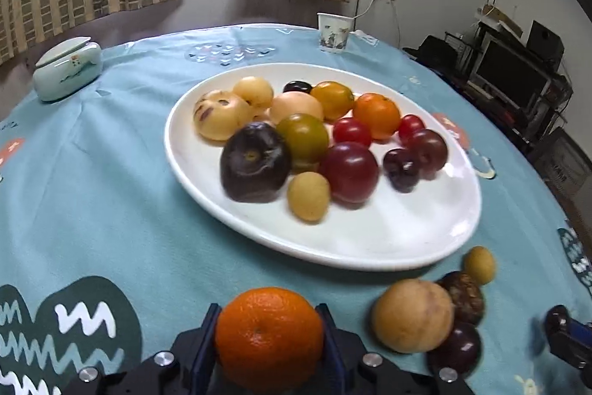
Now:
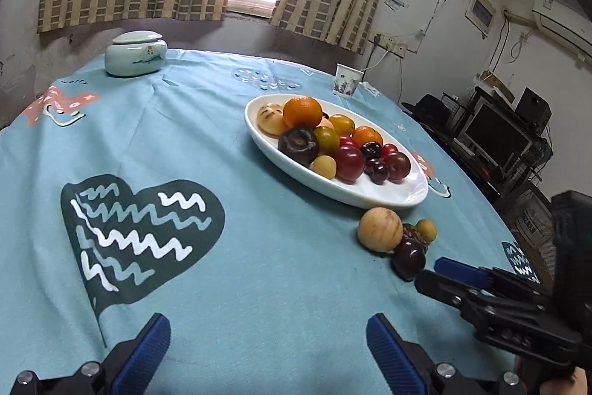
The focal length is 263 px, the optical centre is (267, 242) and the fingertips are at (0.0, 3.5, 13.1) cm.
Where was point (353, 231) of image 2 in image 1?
[364, 314]
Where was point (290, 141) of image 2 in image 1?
[236, 158]
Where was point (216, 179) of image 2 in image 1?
[133, 261]
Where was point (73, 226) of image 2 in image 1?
out of view
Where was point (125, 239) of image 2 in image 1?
[37, 392]
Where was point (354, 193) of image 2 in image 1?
[364, 253]
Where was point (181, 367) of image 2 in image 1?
out of view
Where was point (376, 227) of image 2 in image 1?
[408, 332]
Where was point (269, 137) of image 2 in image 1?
[215, 148]
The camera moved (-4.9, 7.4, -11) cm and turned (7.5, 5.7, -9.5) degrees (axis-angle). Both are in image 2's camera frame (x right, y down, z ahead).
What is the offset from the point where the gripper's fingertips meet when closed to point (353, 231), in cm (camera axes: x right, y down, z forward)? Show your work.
Match in image 1: (364, 314)
Lens distortion: small
Corrected for the turn = (364, 314) rotated by (-7.5, -5.7, 9.5) degrees = (323, 363)
Disparity in y = 363 − 231 = 132 px
Pixels from centre = 363 − 242 = 121 px
Depth = (focal length × move down − pixels from centre × move ahead) ÷ disparity = (263 × 7.4 − 121 × (-11)) ÷ 132 = (1946.2 − (-1331)) ÷ 132 = 3277.2 ÷ 132 = 24.8 cm
Right of the camera ≈ 8.4 cm
Down from the camera ≈ -1.1 cm
Offset = (right, down, depth) − fingertips = (8.4, -1.1, 24.8) − (0.0, 3.5, 13.1) = (8.4, -4.6, 11.7) cm
If I closed now, would that point be between the fingertips? no
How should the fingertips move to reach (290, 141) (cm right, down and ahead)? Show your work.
Match in image 1: (236, 158)
Lens distortion: small
Corrected for the turn = (236, 158) rotated by (-7.5, -5.7, 9.5) degrees = (222, 188)
Disparity in x = 222 − 290 = -68 px
Pixels from centre = 222 − 267 = -45 px
Depth = (focal length × move right − pixels from centre × move ahead) ÷ disparity = (263 × (-4.9) − (-45) × (-11)) ÷ (-68) = (-1288.7 − 495) ÷ (-68) = -1783.7 ÷ (-68) = 26.2 cm
Right of the camera ≈ 2.5 cm
Down from the camera ≈ -10.6 cm
Offset = (right, down, depth) − fingertips = (2.5, -10.6, 26.2) − (0.0, 3.5, 13.1) = (2.5, -14.1, 13.1) cm
If I closed now, would that point be between the fingertips? no
